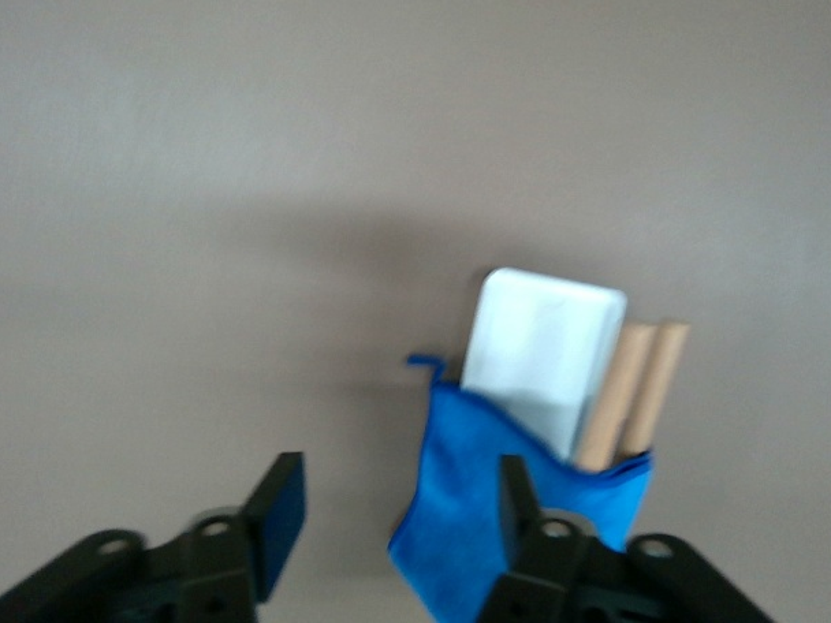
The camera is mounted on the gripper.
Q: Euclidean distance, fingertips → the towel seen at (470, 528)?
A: 0.196 meters
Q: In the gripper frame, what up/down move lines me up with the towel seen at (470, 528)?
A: 0.098 meters down
